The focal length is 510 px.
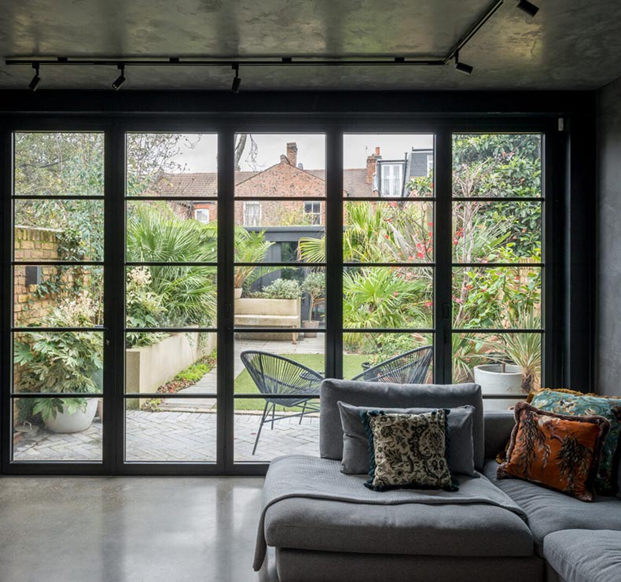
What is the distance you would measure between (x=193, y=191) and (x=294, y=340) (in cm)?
138

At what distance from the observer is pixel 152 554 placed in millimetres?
2793

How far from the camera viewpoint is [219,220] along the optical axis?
392 centimetres

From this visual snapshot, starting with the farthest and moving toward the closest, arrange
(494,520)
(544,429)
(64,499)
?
(64,499), (544,429), (494,520)

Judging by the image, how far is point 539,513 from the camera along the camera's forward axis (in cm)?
249

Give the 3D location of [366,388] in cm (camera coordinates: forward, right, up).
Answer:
(328, 36, -63)

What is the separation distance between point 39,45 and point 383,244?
2593 millimetres

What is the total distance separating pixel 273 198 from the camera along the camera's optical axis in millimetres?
3922

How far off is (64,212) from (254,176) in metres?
1.48

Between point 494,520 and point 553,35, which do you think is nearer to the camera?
point 494,520

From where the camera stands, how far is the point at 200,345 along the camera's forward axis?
155 inches

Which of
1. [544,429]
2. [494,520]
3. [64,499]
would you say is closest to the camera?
[494,520]

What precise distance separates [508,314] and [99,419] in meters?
3.25

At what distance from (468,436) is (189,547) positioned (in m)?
1.71

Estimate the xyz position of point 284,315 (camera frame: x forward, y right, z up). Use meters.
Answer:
(3.94, -0.20, -0.19)

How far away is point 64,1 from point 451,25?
2.03m

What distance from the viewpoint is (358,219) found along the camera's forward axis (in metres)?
3.92

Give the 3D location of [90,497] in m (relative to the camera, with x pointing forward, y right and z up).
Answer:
(3.52, -1.51, -1.42)

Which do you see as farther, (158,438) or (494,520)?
(158,438)

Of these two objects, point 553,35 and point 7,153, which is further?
point 7,153

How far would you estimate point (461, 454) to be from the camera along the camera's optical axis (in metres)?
2.97

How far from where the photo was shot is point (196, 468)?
3.90 m

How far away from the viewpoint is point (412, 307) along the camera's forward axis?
3926 millimetres
